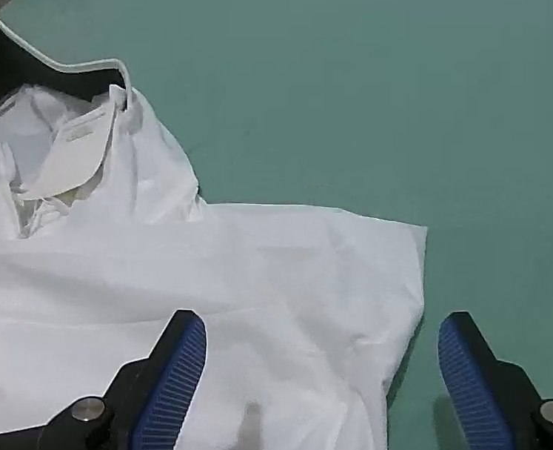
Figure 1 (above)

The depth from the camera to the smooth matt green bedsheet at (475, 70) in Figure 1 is 294 mm.
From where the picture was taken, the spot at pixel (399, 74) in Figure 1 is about 304 mm away.
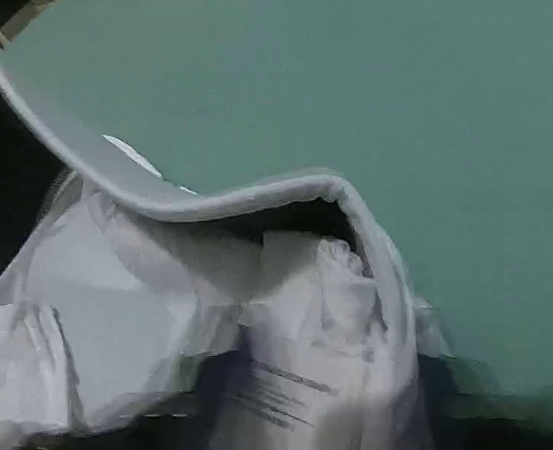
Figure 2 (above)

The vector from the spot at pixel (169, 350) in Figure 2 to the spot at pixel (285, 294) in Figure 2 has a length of 48 mm.
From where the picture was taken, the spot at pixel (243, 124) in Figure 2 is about 197 mm away.
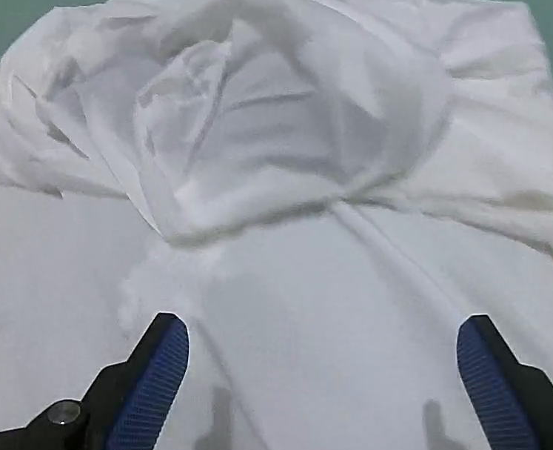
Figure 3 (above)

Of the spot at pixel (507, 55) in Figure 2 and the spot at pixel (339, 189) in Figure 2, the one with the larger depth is the spot at pixel (507, 55) in Figure 2.
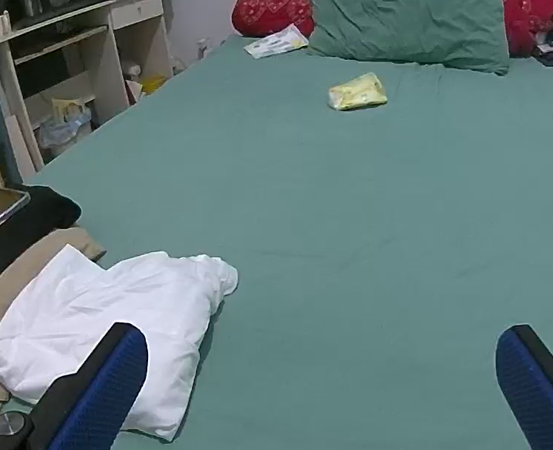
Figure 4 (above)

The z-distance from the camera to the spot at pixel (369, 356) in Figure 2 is 95 mm.
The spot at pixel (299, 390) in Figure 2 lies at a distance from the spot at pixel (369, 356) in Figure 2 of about 18 mm.
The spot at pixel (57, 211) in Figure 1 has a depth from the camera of 251 mm.
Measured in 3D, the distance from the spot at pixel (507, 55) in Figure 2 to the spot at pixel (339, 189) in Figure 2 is 117 mm.
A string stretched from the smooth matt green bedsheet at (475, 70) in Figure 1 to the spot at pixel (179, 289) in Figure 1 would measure 252 mm.
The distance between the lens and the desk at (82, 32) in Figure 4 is 1616 mm.
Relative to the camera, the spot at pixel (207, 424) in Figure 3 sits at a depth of 167 mm.
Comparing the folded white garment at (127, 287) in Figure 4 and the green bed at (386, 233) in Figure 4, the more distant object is the green bed.
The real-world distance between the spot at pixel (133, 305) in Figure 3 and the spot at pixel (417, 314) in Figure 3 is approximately 125 mm.
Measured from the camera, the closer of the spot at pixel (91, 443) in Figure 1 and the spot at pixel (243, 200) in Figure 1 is the spot at pixel (91, 443) in Figure 1.
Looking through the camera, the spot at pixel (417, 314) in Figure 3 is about 178 mm away.
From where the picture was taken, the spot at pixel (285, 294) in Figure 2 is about 114 mm away.
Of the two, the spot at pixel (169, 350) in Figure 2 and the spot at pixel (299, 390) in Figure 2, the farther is the spot at pixel (169, 350) in Figure 2.
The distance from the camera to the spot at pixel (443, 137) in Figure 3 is 223 mm.
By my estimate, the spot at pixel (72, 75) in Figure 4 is 1911 mm from the camera.
